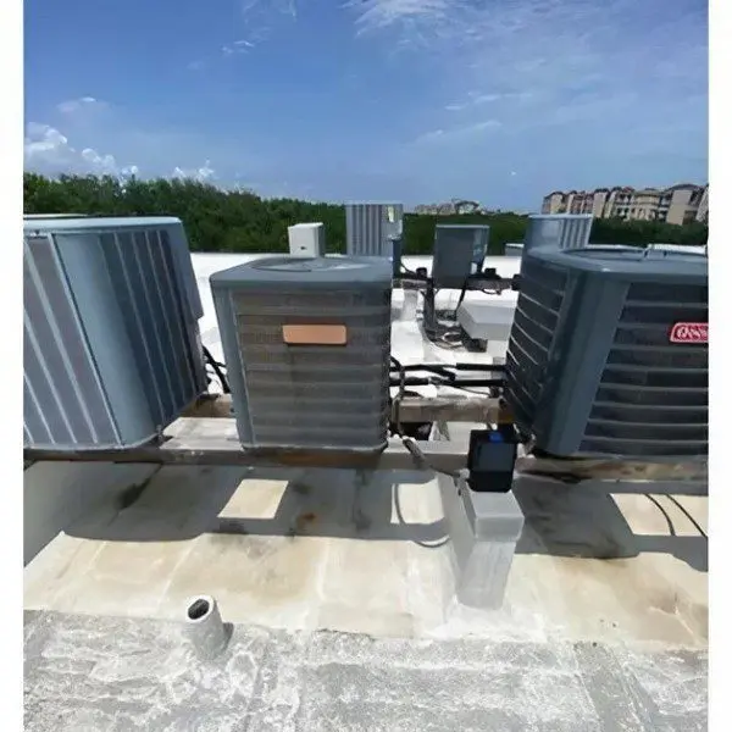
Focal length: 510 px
i need the depth for the wooden support beam at pixel 395,456

I'd estimate 1.72 meters.

Say whether the point at 33,621 sits closer to the lens than the point at 35,525 does. Reply YES or NO.

YES

depth from camera for the point at 112,356

1.58 meters or so.

What depth would a depth sensor at the camera report for the point at 356,369?

That's 1.56 meters.

